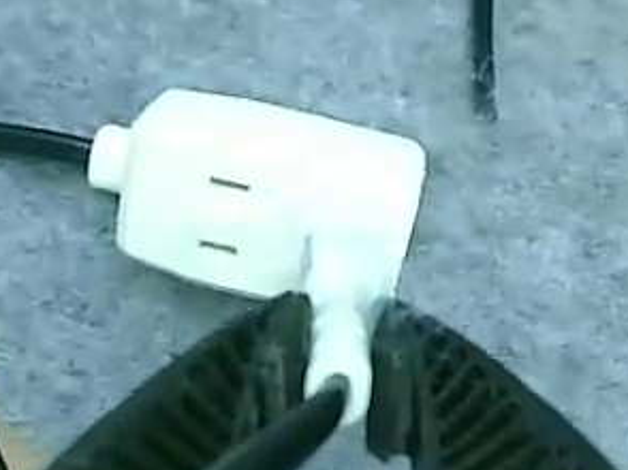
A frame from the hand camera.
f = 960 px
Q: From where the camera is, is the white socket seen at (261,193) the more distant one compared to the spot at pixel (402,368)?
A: yes
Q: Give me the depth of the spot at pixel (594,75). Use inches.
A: 6.4 in
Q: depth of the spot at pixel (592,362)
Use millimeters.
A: 186 mm
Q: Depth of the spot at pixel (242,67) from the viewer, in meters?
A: 0.172 m
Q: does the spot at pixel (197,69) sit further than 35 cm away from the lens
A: no
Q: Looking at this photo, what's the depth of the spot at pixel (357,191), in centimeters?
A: 16.1 cm
